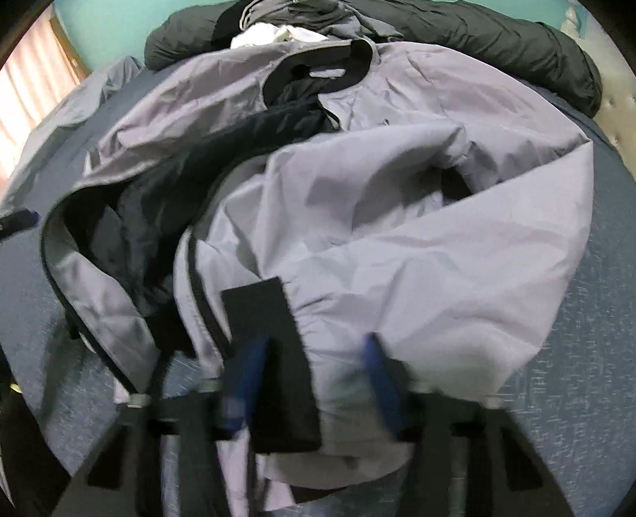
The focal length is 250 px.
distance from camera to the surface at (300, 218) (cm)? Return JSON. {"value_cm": 18.5}
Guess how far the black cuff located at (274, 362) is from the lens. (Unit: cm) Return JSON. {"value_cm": 10.5}
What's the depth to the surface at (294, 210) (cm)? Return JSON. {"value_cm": 18.3}
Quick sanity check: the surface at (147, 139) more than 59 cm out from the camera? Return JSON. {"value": false}
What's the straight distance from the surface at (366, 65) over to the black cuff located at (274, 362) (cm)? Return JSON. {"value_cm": 43.3}
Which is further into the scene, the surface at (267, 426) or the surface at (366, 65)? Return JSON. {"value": "surface at (366, 65)"}
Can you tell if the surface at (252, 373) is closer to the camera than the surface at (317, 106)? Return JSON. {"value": true}
